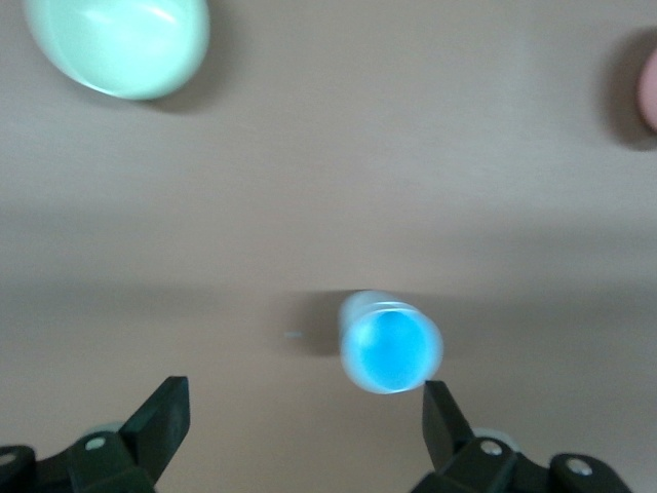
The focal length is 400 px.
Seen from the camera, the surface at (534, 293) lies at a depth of 0.482 meters.
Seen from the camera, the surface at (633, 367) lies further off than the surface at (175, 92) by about 0.117 meters.
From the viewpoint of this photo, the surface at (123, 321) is 0.434 meters away.
